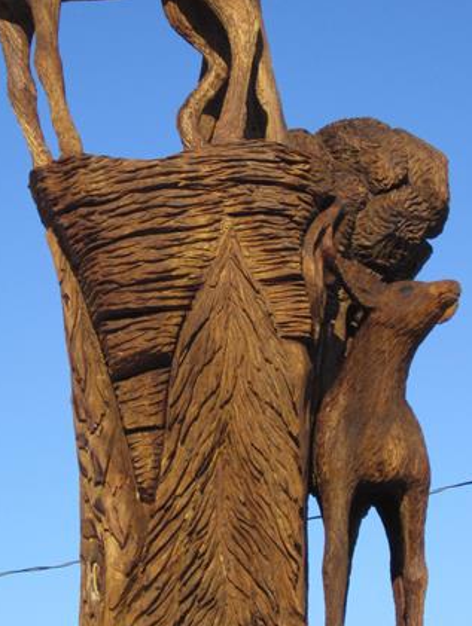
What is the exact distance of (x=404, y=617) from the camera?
9623 mm

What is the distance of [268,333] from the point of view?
9.07m

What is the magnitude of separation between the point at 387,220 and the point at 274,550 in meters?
1.85

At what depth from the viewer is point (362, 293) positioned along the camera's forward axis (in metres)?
9.63

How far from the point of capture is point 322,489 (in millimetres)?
9422

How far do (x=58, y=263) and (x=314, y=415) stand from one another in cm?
146

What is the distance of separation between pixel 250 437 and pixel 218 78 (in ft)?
7.07

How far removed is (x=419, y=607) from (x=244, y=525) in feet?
3.89

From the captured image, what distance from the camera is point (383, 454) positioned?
939 centimetres

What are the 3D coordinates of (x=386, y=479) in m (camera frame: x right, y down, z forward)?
(0.72, 0.80, 9.42)

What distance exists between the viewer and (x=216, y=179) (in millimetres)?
9049

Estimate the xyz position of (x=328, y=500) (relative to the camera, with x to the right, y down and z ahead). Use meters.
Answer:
(0.44, 0.90, 9.38)

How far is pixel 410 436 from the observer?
945 centimetres

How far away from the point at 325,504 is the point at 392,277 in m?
1.28

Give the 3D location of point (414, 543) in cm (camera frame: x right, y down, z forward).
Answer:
(87, 113, 959)

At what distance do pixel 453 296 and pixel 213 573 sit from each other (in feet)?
6.01

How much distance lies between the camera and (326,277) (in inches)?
368

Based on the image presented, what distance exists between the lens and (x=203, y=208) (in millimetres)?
9044
